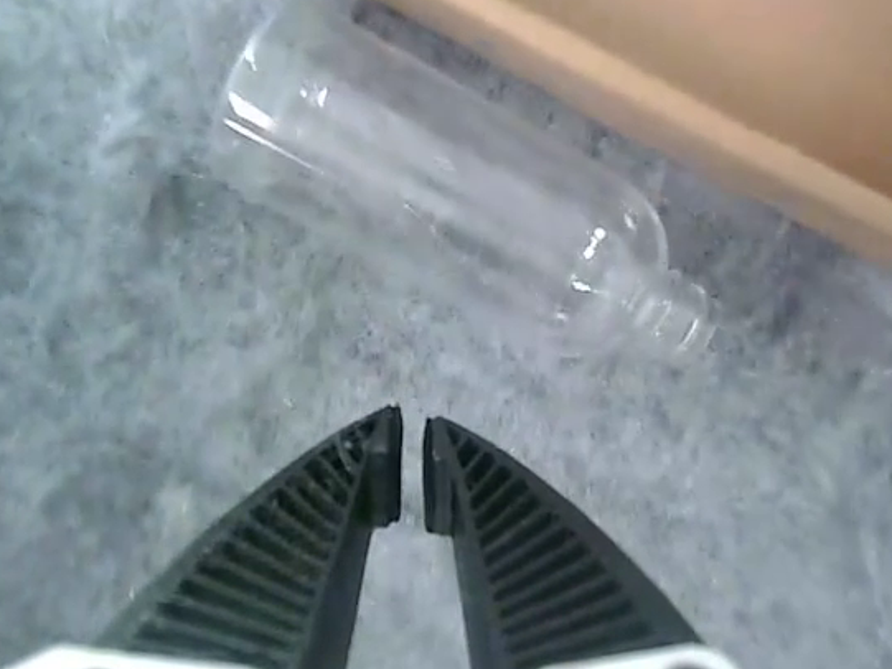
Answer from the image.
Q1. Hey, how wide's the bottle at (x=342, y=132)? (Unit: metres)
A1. 0.048 metres

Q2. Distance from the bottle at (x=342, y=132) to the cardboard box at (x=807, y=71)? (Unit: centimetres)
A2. 11.4 centimetres

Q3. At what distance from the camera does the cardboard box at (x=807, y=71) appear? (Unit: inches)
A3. 7.1 inches

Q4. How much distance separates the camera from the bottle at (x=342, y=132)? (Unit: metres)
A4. 0.183 metres

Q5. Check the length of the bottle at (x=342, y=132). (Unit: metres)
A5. 0.136 metres

